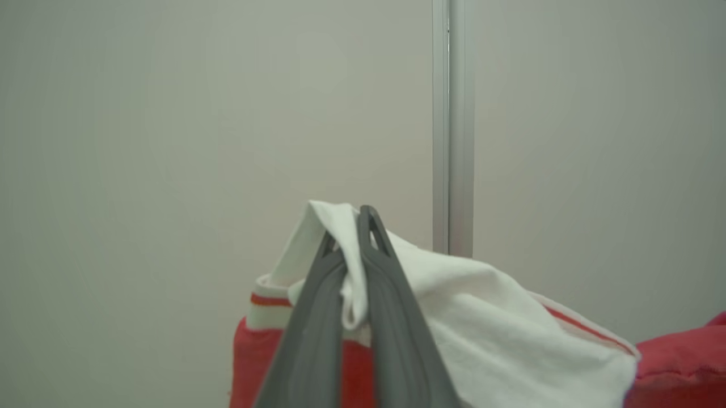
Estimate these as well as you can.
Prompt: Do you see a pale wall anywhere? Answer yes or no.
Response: yes

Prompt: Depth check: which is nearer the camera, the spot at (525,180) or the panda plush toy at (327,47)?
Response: not visible

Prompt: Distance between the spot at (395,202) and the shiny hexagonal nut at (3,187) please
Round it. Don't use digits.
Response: can't see any shiny hexagonal nut

